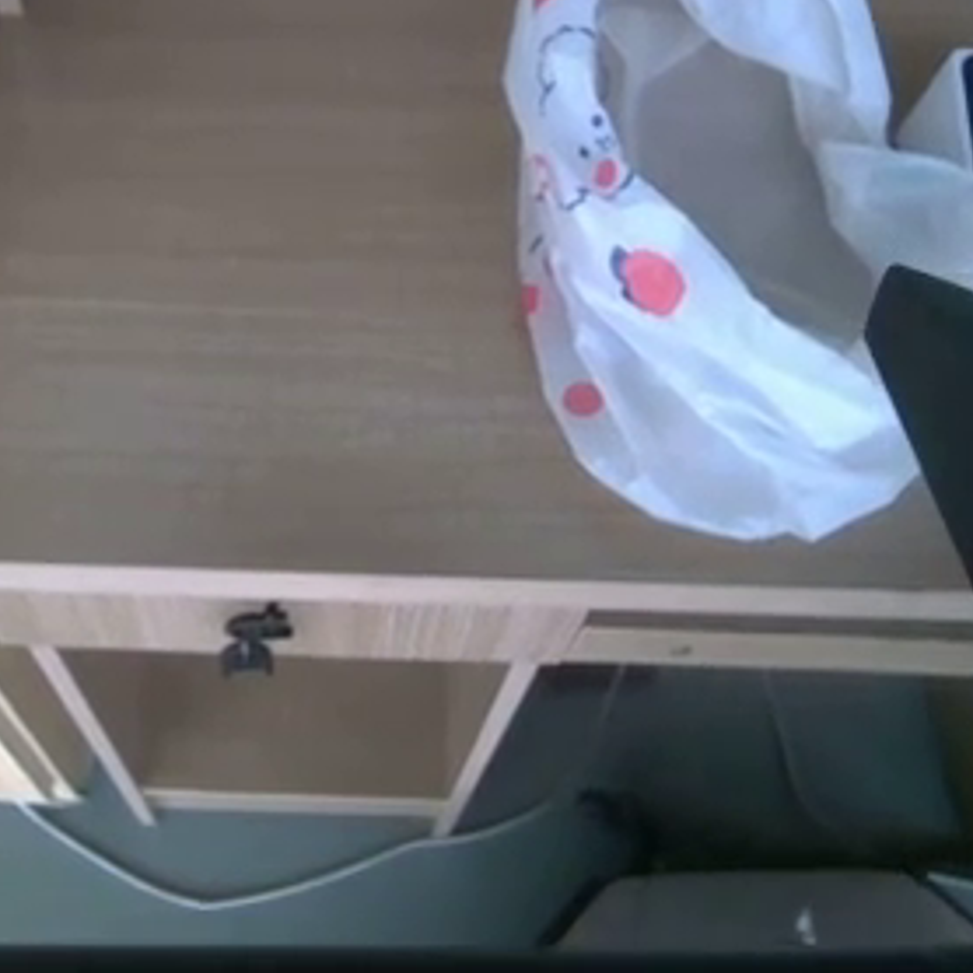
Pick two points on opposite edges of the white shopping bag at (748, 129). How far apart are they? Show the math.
Actual span ≈ 19.6 cm
Opposite edges: (519, 253), (880, 59)
Apparent span = √((880 − 519)² + (253 − 59)²) = 410 px
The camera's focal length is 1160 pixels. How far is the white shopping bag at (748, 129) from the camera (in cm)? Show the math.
Depth = focal length × actual span ÷ apparent span = 1160 × 19.6 ÷ 410 = 55.5 cm
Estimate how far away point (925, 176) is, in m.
0.500
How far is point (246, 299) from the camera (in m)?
0.545
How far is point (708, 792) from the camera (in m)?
1.103
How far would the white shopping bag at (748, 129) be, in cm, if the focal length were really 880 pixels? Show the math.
Depth = focal length × actual span ÷ apparent span = 880 × 19.6 ÷ 410 = 42.1 cm
